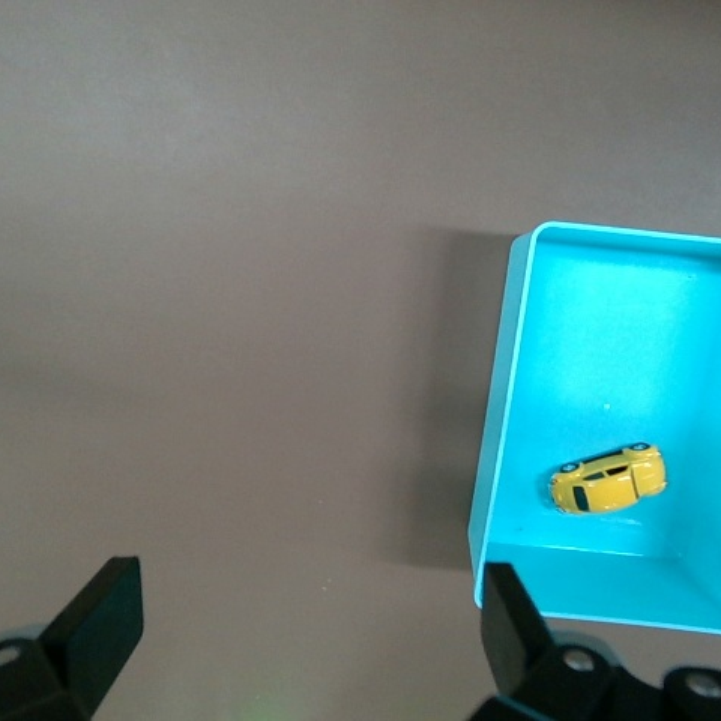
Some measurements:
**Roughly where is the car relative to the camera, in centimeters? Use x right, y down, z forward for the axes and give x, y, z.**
(23.1, 10.9, 53.0)

